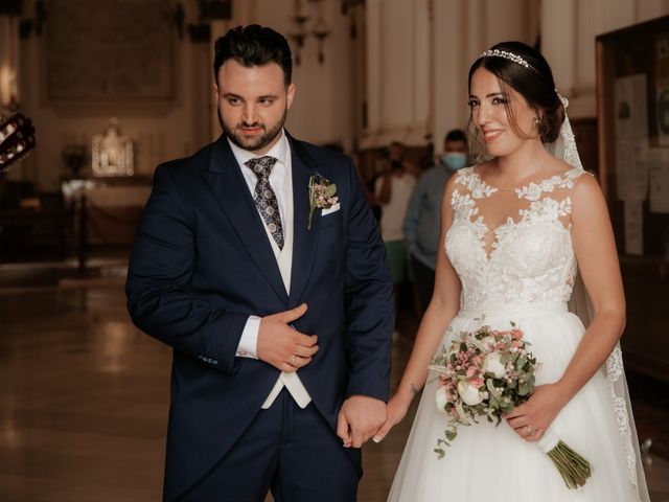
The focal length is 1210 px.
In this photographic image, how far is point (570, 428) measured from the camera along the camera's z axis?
3428 mm

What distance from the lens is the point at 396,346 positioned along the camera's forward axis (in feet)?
34.5

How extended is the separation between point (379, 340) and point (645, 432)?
13.3 ft

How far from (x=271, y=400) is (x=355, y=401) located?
0.22m

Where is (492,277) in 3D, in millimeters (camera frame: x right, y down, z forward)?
(467, 79, 3561)

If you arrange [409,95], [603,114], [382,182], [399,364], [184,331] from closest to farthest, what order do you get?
1. [184,331]
2. [603,114]
3. [399,364]
4. [382,182]
5. [409,95]

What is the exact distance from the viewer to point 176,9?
3216 centimetres

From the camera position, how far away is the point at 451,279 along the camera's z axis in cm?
372

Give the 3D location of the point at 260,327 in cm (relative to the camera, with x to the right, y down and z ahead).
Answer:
(-18, 19, 298)

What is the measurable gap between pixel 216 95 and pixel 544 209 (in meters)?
1.00

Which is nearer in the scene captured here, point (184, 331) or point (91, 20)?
point (184, 331)

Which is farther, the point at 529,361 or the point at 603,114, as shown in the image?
the point at 603,114

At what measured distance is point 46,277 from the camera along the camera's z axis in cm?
1859

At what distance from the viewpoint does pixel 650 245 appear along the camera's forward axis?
7.30 meters

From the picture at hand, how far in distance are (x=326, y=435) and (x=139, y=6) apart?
30.8 meters

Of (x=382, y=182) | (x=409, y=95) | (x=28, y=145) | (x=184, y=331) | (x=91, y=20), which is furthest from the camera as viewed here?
(x=91, y=20)

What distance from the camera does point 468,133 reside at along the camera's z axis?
12.4ft

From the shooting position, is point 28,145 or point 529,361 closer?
point 529,361

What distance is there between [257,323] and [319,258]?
0.25 metres

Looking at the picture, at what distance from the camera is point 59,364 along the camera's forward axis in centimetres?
1016

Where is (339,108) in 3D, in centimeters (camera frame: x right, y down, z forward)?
(9, -260, 2198)

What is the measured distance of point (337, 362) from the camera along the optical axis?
10.3ft

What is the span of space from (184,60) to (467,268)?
29.5m
